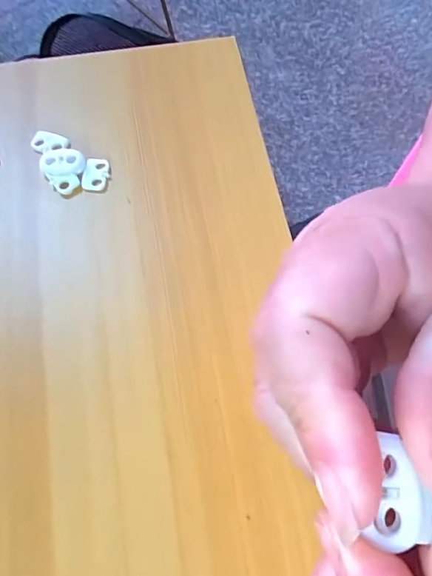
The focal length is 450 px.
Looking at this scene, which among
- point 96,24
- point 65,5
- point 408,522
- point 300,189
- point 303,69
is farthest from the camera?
point 65,5

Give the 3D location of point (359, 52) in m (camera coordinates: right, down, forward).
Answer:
(0.330, -0.539, 1.032)

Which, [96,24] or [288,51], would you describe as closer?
[96,24]

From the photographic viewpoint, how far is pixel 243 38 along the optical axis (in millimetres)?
1072

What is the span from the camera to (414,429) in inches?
3.47

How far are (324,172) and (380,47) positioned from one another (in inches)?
15.22

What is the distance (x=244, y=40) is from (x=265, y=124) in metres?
0.269

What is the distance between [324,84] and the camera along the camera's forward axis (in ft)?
3.261

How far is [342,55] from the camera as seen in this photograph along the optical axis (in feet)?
3.384

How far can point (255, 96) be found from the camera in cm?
99.0

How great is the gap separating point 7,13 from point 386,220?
134.6 centimetres

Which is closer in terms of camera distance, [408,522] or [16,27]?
[408,522]

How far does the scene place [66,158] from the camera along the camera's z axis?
0.228 m

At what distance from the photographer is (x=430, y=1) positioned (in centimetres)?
111.2

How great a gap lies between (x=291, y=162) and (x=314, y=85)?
0.219 m

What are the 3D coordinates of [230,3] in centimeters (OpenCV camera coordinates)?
(3.6, -71.6, 113.1)

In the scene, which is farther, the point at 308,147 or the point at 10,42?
the point at 10,42

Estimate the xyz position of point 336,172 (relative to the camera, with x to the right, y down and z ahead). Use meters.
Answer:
(0.239, -0.229, 0.895)

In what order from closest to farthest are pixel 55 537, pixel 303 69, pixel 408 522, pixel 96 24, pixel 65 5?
1. pixel 408 522
2. pixel 55 537
3. pixel 96 24
4. pixel 303 69
5. pixel 65 5

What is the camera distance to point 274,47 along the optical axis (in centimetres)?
105.5

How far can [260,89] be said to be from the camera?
3.256 ft

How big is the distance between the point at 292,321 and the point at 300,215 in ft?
2.601

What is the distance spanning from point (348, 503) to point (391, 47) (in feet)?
3.889
